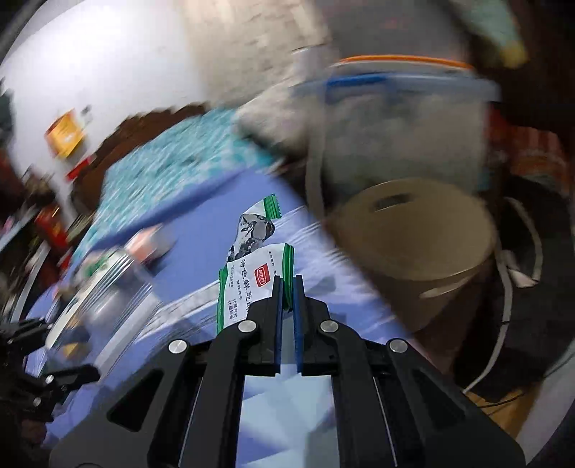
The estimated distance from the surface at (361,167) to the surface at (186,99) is 234.4 cm.
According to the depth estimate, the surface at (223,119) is 174.7 cm from the camera.
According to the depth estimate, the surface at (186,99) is 194.3 cm from the camera.
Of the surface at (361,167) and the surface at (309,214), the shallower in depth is the surface at (309,214).
